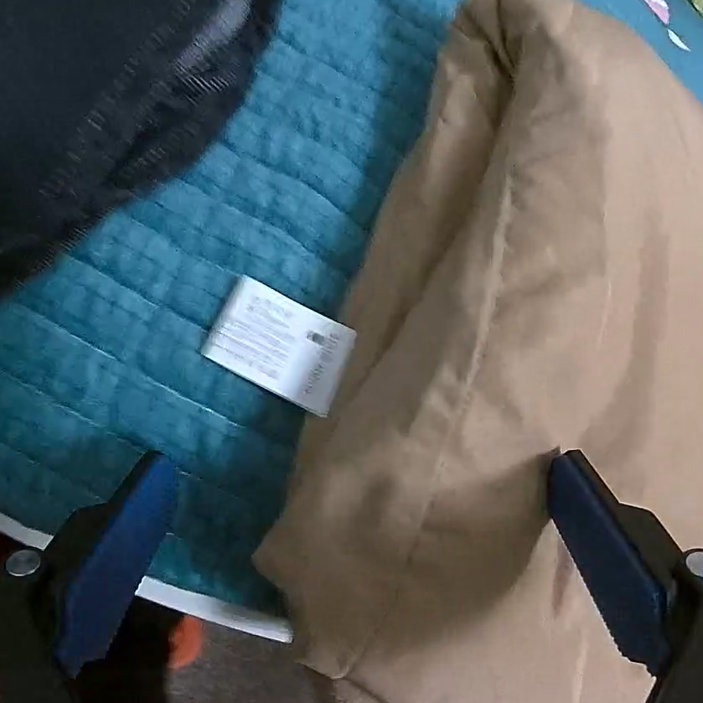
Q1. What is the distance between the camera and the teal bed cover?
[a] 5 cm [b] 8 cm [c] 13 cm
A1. c

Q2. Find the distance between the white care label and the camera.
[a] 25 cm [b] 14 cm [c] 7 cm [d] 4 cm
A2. b

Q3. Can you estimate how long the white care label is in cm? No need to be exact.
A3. 4 cm

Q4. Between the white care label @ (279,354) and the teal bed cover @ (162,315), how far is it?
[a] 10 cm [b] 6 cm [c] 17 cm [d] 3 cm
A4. d

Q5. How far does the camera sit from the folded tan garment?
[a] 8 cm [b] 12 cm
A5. b

